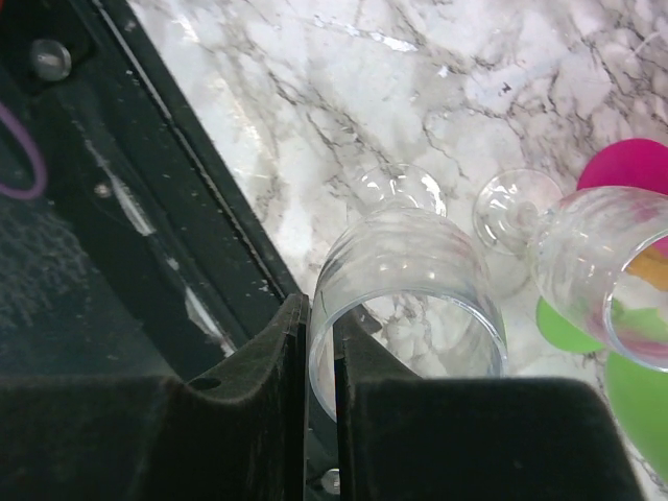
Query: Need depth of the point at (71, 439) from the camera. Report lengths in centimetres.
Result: 3.0
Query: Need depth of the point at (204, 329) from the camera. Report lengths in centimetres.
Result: 36.3
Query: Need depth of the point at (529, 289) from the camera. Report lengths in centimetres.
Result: 33.1
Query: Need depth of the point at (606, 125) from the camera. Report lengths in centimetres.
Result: 29.3
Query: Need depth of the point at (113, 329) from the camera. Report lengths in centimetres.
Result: 37.1
